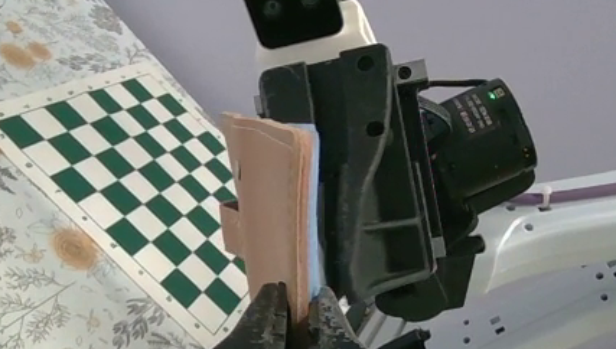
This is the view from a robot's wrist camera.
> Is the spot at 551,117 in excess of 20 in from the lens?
yep
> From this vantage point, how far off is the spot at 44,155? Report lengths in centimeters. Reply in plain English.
In camera coordinates, the spot at 44,155 has a depth of 61.7 cm.
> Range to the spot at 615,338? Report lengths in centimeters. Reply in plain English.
Seen from the camera, the spot at 615,338 lies at a depth of 78.4 cm.
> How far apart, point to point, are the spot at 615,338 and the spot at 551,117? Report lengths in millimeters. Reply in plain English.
The distance of the spot at 615,338 from the spot at 551,117 is about 297 mm.
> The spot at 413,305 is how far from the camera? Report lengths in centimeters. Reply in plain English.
The spot at 413,305 is at a depth of 38.4 cm.
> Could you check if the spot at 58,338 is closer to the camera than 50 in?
yep
